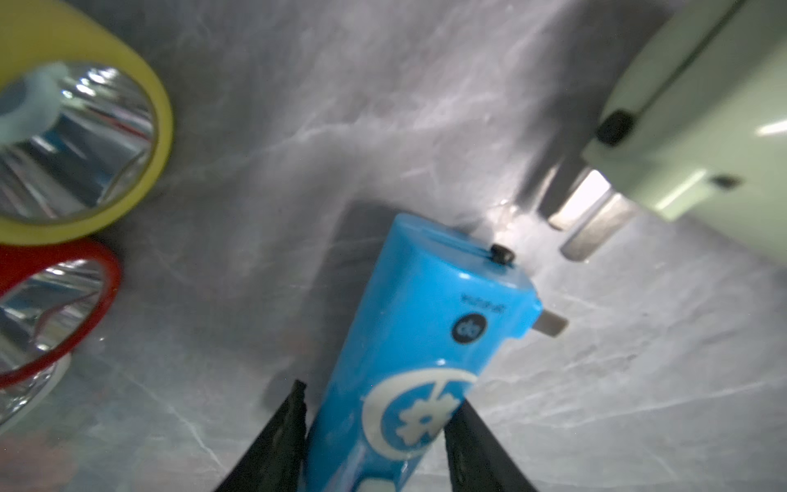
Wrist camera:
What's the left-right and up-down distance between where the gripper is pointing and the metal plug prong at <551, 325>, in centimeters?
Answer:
right by 5.6 cm and up by 2.6 cm
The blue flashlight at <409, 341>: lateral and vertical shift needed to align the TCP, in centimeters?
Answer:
right by 0.6 cm and up by 4.3 cm
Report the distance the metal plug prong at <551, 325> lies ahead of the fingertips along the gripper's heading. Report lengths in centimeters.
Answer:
0.7 cm
